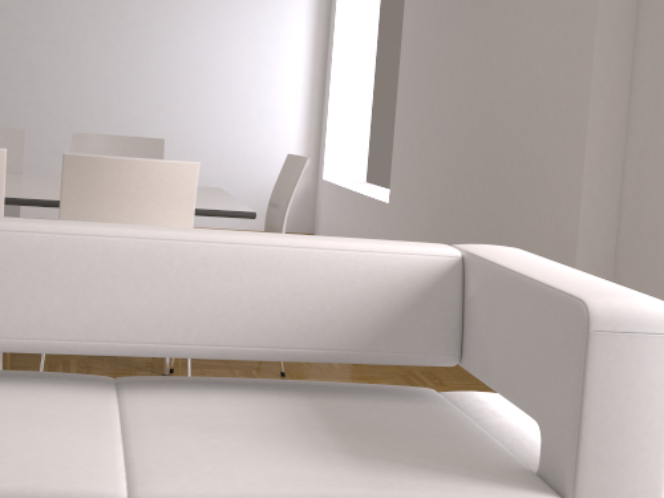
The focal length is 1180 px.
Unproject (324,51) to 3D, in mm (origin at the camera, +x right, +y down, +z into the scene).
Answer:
(-66, -1806, 10645)

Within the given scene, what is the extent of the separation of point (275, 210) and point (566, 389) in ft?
11.0

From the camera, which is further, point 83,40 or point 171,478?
point 83,40

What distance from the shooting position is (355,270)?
259 cm

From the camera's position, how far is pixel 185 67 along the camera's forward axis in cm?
1040

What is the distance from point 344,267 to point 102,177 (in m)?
1.72

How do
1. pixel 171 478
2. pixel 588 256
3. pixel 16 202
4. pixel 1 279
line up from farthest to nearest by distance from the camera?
pixel 588 256, pixel 16 202, pixel 1 279, pixel 171 478

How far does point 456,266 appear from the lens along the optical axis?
2643 millimetres

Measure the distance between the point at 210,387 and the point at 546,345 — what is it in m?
0.78

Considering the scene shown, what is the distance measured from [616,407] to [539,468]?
8.6 inches

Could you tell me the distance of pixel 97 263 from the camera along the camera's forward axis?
2.47m

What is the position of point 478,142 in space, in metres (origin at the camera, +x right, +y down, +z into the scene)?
(0.81, -0.59, 6.50)

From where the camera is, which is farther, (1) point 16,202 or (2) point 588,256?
(2) point 588,256

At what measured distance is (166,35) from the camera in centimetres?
1033

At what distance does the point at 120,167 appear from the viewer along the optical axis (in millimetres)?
4054

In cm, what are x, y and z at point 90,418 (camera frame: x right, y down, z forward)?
(-46, 32, 226)

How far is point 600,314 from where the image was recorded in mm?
2038

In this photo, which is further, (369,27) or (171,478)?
(369,27)

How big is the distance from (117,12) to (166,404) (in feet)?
27.3

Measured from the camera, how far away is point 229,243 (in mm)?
2541

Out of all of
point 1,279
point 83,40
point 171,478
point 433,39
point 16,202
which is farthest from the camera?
point 83,40

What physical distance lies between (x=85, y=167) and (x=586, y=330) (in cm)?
243

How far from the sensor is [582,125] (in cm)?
518
